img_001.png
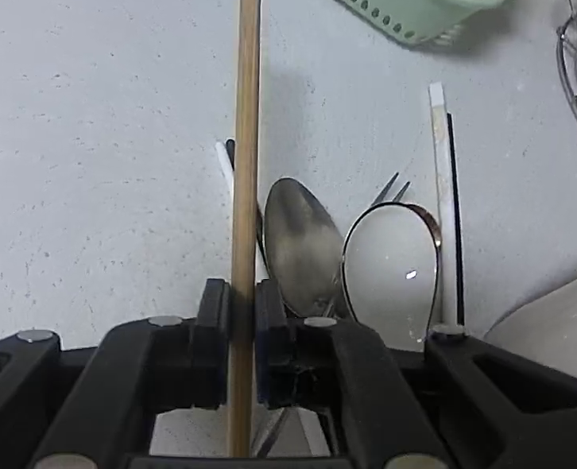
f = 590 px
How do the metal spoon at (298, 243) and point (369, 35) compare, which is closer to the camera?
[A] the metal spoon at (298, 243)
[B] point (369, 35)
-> A
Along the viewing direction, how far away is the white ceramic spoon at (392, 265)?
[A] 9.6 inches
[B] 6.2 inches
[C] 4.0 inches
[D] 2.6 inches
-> A
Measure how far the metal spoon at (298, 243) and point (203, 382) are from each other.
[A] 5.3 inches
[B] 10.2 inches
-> A
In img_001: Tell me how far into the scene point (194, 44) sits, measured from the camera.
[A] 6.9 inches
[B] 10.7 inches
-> B
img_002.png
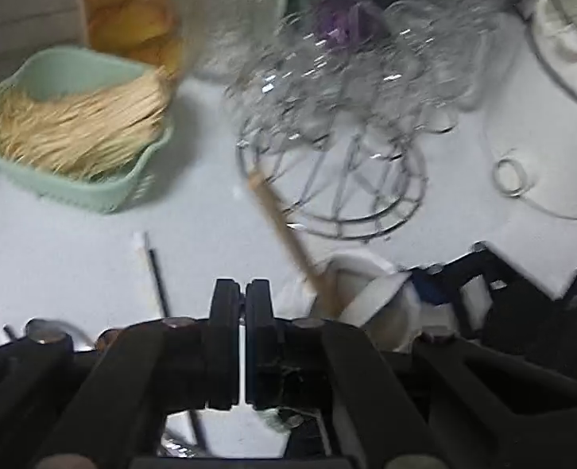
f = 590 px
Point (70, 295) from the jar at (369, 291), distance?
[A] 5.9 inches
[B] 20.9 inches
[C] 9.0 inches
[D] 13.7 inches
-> C
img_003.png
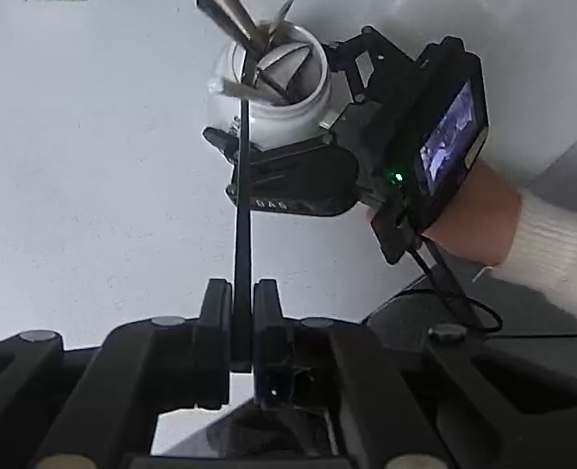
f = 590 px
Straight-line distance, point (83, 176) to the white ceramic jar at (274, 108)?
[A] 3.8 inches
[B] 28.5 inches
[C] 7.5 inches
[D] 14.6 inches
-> C
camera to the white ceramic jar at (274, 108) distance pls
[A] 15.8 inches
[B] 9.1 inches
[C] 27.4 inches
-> A
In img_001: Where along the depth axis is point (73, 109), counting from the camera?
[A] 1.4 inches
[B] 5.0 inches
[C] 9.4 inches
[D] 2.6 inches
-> C
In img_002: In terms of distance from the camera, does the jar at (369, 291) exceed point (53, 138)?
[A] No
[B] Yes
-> A
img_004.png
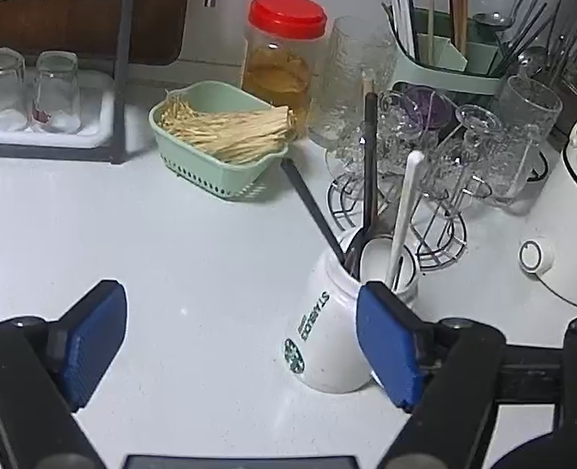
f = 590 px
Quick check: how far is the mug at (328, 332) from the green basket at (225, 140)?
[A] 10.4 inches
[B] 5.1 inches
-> A
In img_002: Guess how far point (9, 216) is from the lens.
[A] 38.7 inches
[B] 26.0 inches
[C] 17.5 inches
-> C
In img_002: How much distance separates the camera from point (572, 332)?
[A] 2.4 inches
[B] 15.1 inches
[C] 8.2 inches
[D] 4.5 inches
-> C
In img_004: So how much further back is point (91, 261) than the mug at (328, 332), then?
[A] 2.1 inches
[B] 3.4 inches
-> B
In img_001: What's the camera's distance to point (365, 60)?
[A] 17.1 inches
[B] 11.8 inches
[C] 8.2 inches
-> B
